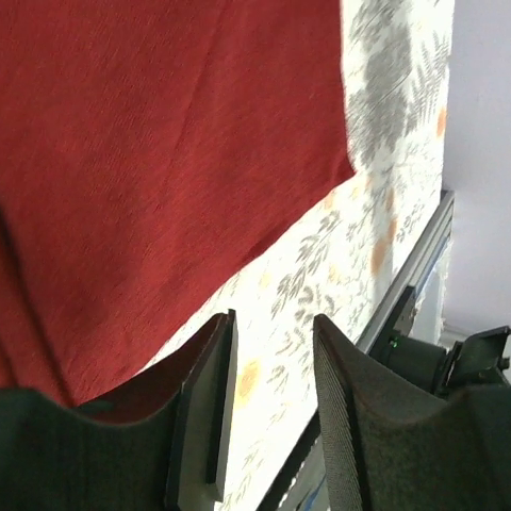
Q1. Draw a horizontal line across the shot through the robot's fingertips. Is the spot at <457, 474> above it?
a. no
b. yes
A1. a

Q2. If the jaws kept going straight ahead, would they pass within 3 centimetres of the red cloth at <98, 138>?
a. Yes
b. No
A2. b

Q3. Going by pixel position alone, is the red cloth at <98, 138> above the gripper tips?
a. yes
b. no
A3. a

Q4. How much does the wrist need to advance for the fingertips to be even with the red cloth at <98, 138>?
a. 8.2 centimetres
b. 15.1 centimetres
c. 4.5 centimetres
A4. c

